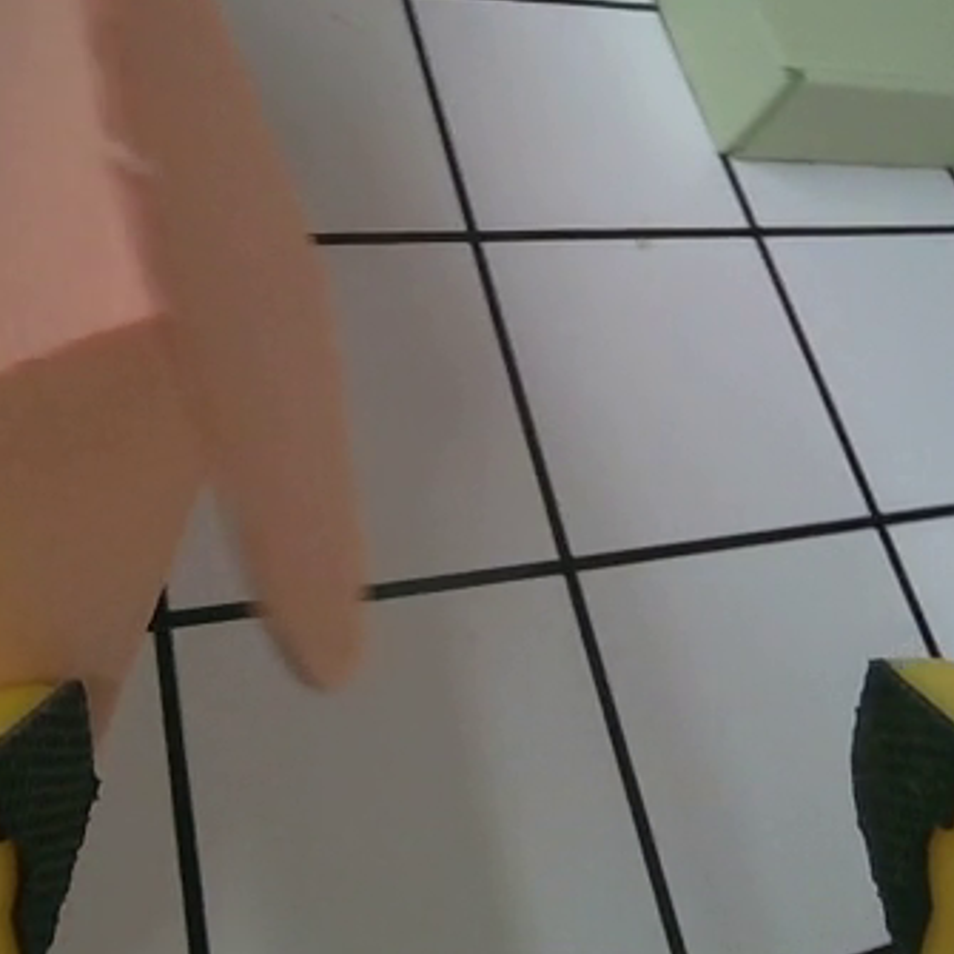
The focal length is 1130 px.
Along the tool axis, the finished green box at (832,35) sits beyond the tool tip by 30 cm.
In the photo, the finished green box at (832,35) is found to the right of the gripper.
